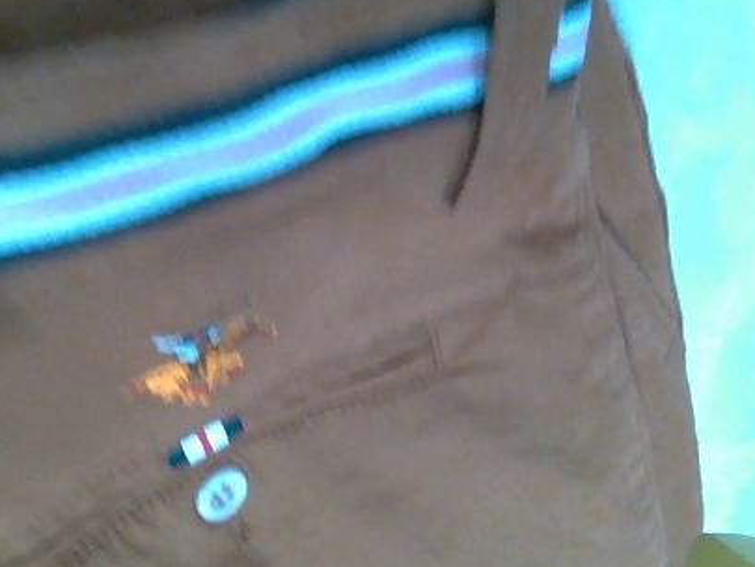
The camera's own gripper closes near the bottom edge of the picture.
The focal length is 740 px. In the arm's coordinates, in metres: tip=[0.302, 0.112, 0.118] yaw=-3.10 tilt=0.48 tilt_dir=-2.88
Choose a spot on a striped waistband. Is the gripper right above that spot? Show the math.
Striped waistband: pixel (101, 196)
Spot straight below the gripper: (128, 307)
Error right in the image ≈ -0.004 m
Error up in the image ≈ 0.027 m
Image right, in the arm's axes = (cos(yaw), sin(yaw)) = (cos(-3.10), sin(-3.10)) = (-0.999, -0.042)
Image up, in the arm's axes = (-sin(yaw), cos(yaw)) = (0.042, -0.999)
Move = error right * image right + error up * image up = -0.004 * (-0.999, -0.042) + 0.027 * (0.042, -0.999) = (0.005, -0.027) m
Goal = tip + move = (0.302, 0.112) + (0.005, -0.027) = (0.307, 0.085) m
Length of the move = sqrt(0.005^2 + (-0.027)^2) = 0.027 m
Lined up (within 0.02 m)? 0.027 >= 0.02, so no
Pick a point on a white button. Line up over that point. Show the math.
White button: pixel (222, 495)
Spot straight below the gripper: (128, 307)
Error right in the image ≈ 0.022 m
Error up in the image ≈ -0.064 m
Image right, in the arm's axes = (cos(yaw), sin(yaw)) = (cos(-3.10), sin(-3.10)) = (-0.999, -0.042)
Image up, in the arm's axes = (-sin(yaw), cos(yaw)) = (0.042, -0.999)
Move = error right * image right + error up * image up = 0.022 * (-0.999, -0.042) + (-0.064) * (0.042, -0.999) = (-0.025, 0.063) m
Goal = tip + move = (0.302, 0.112) + (-0.025, 0.063) = (0.277, 0.175) m
Length of the move = sqrt((-0.025)^2 + 0.063^2) = 0.068 m
Lined up before the move (within 0.02 m)? 0.068 >= 0.02, so no
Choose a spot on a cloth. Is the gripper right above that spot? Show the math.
Cloth: pixel (474, 457)
Spot straight below the gripper: (128, 307)
Error right in the image ≈ 0.109 m
Error up in the image ≈ -0.072 m
Image right, in the arm's axes = (cos(yaw), sin(yaw)) = (cos(-3.10), sin(-3.10)) = (-0.999, -0.042)
Image up, in the arm's axes = (-sin(yaw), cos(yaw)) = (0.042, -0.999)
Move = error right * image right + error up * image up = 0.109 * (-0.999, -0.042) + (-0.072) * (0.042, -0.999) = (-0.112, 0.067) m
Goal = tip + move = (0.302, 0.112) + (-0.112, 0.067) = (0.190, 0.179) m
Length of the move = sqrt((-0.112)^2 + 0.067^2) = 0.131 m
Lined up (within 0.02 m)? 0.131 >= 0.02, so no
